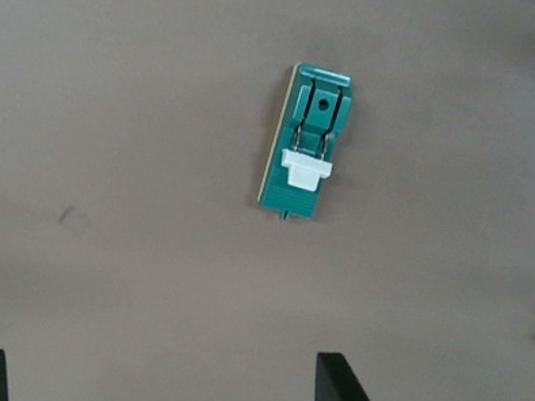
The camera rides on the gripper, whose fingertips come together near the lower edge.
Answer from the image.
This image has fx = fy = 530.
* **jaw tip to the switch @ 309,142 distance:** 11.4 inches
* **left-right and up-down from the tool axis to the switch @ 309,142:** right: 4.0 inches, then up: 2.8 inches
